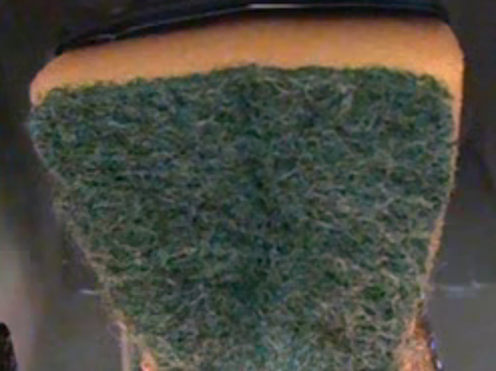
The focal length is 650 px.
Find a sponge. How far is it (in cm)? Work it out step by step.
Location: (243, 139)
Edges: (86, 252), (433, 254)
Apparent span = sqrt((433 - 86)^2 + (254 - 252)^2) = 347 px
Physical span: about 4.1 cm
Depth = focal length * physical span / apparent span = 650 * 4.1 / 347 = 7.7 cm
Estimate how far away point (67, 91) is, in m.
0.07
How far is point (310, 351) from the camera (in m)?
0.08
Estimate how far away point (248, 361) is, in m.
0.08
